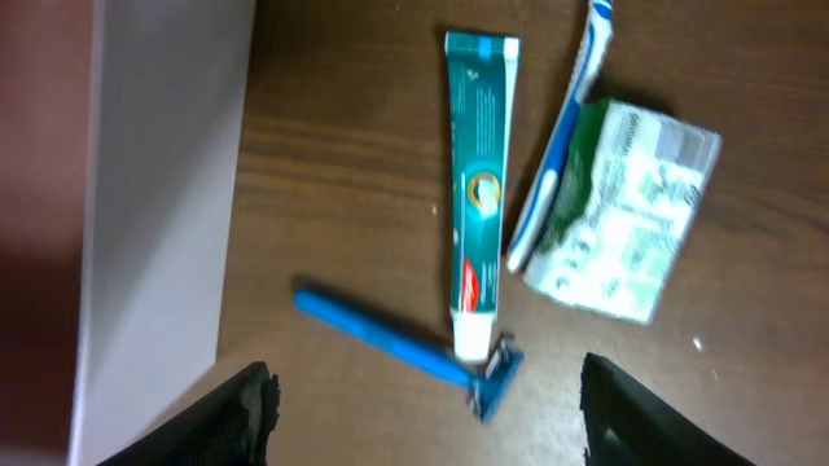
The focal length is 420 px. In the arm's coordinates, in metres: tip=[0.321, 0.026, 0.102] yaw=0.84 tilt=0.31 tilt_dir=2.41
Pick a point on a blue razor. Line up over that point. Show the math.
Blue razor: at (487, 383)
Spot straight below the gripper: (411, 275)
Gap right in the image ≈ 0.038 m
Gap up in the image ≈ -0.053 m
Image right, in the arm's axes = (cos(yaw), sin(yaw)) = (cos(0.84), sin(0.84)) = (0.667, 0.745)
Image up, in the arm's axes = (-sin(yaw), cos(yaw)) = (-0.745, 0.667)
Move = gap right × image right + gap up × image up = 0.038 × (0.667, 0.745) + (-0.053) × (-0.745, 0.667) = (0.065, -0.007) m
Target = tip + move = (0.321, 0.026) + (0.065, -0.007) = (0.386, 0.019) m
Length of the move = √(0.065² + (-0.007)²) = 0.065 m
Lined up before the move (within 0.02 m)? 0.065 ≥ 0.02, so no
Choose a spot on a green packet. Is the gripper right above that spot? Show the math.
Green packet: at (643, 155)
Spot straight below the gripper: (411, 275)
Gap right in the image ≈ 0.093 m
Gap up in the image ≈ 0.057 m
Image right, in the arm's axes = (cos(yaw), sin(yaw)) = (cos(0.84), sin(0.84)) = (0.667, 0.745)
Image up, in the arm's axes = (-sin(yaw), cos(yaw)) = (-0.745, 0.667)
Move = gap right × image right + gap up × image up = 0.093 × (0.667, 0.745) + 0.057 × (-0.745, 0.667) = (0.020, 0.107) m
Target = tip + move = (0.321, 0.026) + (0.020, 0.107) = (0.341, 0.133) m
Length of the move = √(0.020² + 0.107²) = 0.109 m
Lined up (within 0.02 m)? 0.109 ≥ 0.02, so no
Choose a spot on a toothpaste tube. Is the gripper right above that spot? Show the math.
Toothpaste tube: at (482, 56)
Spot straight below the gripper: (411, 275)
Gap right in the image ≈ 0.031 m
Gap up in the image ≈ 0.102 m
Image right, in the arm's axes = (cos(yaw), sin(yaw)) = (cos(0.84), sin(0.84)) = (0.667, 0.745)
Image up, in the arm's axes = (-sin(yaw), cos(yaw)) = (-0.745, 0.667)
Move = gap right × image right + gap up × image up = 0.031 × (0.667, 0.745) + 0.102 × (-0.745, 0.667) = (-0.055, 0.091) m
Target = tip + move = (0.321, 0.026) + (-0.055, 0.091) = (0.266, 0.117) m
Length of the move = √((-0.055)² + 0.091²) = 0.106 m
Lined up (within 0.02 m)? 0.106 ≥ 0.02, so no
